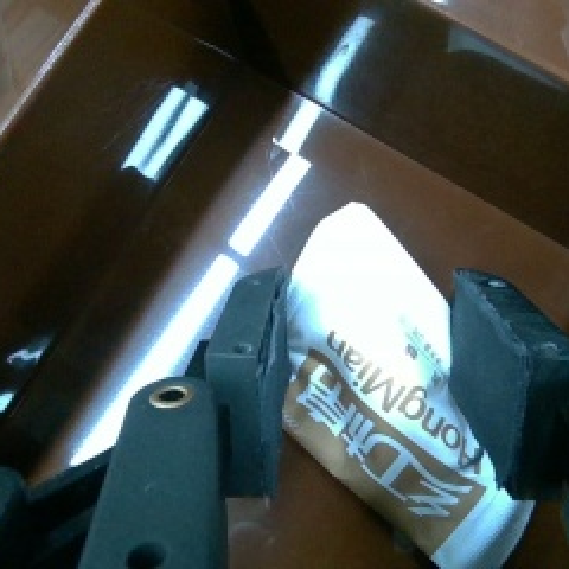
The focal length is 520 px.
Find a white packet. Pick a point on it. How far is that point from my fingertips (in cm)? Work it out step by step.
Where the fingertips would meet: pixel (368, 318), depth: about 11.4 cm
White packet: pixel (371, 416), depth: about 9.3 cm
Forward = object depth - fingertip depth = 9.3 - 11.4 = -2.1 cm
Right of the fingertips: about -0.1 cm
Down from the fingertips: about 1.6 cm
Total distance = sqrt(forward^2 + right^2 + down^2) = sqrt((-2.1)^2 + (-0.1)^2 + 1.6^2) = 2.6 cm
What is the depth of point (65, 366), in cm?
11.5
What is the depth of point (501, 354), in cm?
7.6
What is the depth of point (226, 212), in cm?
11.8
